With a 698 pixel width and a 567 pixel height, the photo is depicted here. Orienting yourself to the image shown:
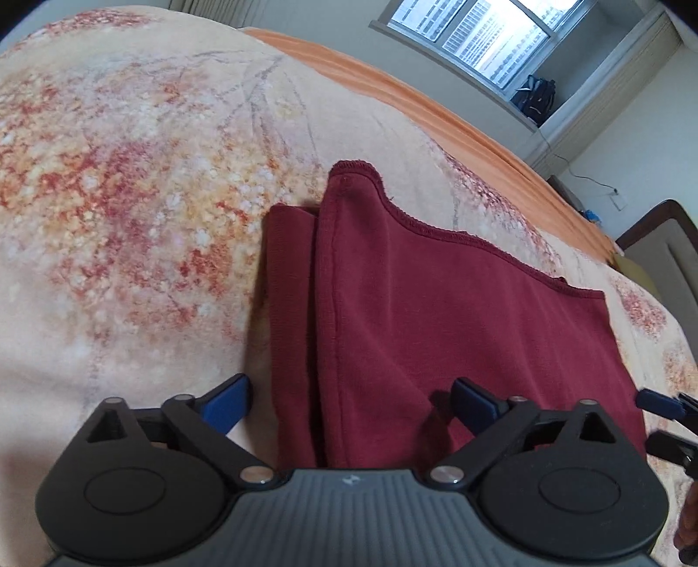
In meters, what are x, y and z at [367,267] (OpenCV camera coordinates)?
(0.009, -0.014, 0.163)

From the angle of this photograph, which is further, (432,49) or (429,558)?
(432,49)

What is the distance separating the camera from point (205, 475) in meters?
0.054

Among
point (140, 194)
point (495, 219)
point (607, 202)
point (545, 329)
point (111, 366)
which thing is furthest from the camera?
point (607, 202)

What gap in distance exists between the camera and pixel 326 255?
0.486 feet

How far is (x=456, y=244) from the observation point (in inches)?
8.95

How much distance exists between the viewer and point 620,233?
1.500 meters

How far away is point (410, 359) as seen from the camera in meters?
0.161

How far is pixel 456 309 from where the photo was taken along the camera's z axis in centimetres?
19.4

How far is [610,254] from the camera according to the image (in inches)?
46.81

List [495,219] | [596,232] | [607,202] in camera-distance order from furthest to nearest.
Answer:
[607,202] > [596,232] > [495,219]

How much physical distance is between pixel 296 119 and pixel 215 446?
216 millimetres

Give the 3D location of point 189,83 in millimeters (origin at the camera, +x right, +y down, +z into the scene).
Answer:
(-109, -144, 166)

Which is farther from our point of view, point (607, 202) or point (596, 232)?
point (607, 202)

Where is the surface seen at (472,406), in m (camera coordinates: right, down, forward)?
(0.047, 0.042, 0.114)

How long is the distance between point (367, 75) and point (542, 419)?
1.025m

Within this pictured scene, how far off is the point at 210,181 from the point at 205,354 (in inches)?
3.58

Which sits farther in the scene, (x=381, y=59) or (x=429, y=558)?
(x=381, y=59)

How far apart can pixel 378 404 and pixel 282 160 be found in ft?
0.498

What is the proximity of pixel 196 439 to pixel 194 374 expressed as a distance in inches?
2.06

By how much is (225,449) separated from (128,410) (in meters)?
0.036

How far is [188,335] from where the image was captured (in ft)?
0.392

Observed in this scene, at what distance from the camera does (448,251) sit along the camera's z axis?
21.9cm
